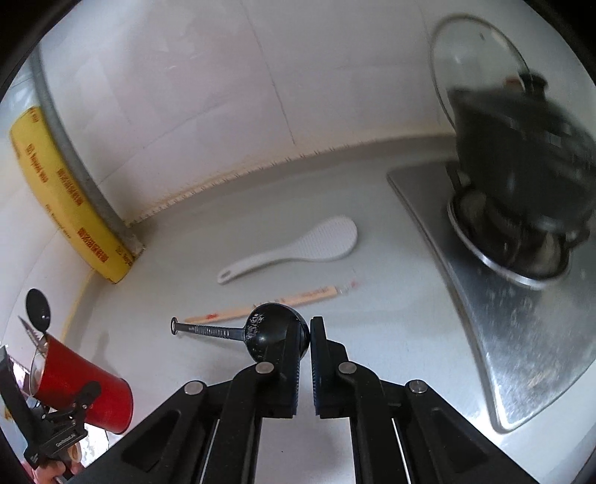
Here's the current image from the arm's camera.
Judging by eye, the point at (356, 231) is 28.5 cm from the camera.
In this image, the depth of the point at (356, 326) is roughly 20.7 cm.
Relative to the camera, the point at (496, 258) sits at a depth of 18.1 cm.
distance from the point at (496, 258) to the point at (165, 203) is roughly 59.7 cm
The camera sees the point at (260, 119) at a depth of 34.2 cm.
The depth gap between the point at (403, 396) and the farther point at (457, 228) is 16.3 cm.
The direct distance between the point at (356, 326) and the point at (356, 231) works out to 12.8 cm.
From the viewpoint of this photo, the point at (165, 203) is 44.9 cm away.
